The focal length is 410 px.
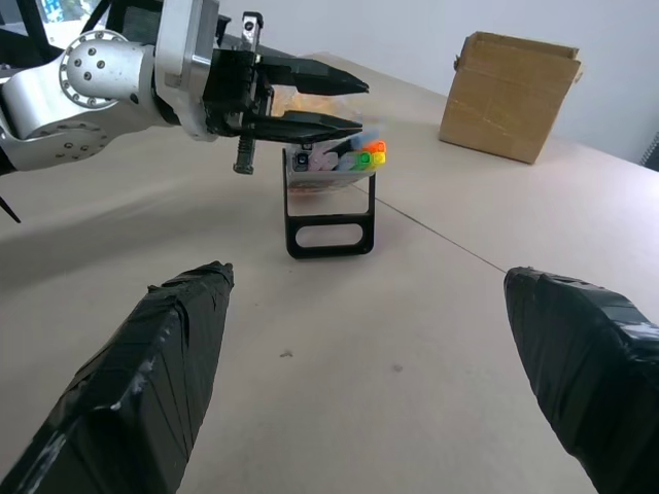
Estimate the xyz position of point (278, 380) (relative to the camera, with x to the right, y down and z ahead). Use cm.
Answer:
(-2.7, 8.2, 24.5)

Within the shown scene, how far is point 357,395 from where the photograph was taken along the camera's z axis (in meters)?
0.24

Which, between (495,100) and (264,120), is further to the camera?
(495,100)

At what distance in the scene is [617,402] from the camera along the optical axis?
0.06 meters

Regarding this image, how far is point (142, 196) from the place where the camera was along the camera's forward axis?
1.287 ft

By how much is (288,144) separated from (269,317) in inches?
5.11

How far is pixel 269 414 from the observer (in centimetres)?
22.8

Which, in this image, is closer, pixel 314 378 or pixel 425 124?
pixel 314 378

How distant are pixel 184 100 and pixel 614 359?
251 mm

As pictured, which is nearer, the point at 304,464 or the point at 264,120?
the point at 304,464

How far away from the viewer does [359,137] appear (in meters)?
0.30

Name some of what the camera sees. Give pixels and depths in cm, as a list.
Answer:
- holder (330, 220): 32.8 cm

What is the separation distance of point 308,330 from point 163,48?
192 millimetres

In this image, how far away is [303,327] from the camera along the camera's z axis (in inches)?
10.97

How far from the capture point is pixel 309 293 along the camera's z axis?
0.31 meters

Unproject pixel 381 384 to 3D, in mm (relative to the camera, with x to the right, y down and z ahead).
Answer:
(36, 85, 247)

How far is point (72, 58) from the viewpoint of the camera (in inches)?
10.15

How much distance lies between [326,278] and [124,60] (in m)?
0.20
